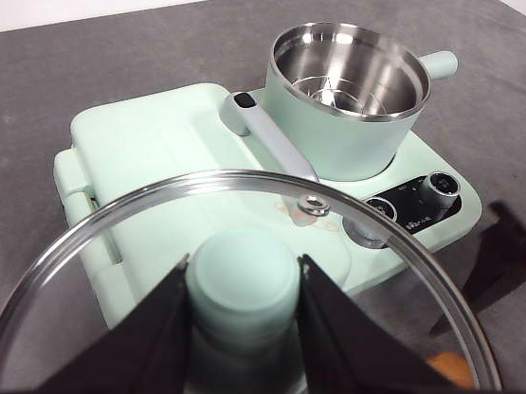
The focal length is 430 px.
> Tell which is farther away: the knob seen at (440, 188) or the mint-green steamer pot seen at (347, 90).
The farther one is the mint-green steamer pot.
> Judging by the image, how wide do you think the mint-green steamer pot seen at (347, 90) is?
The mint-green steamer pot seen at (347, 90): about 14.0 cm.
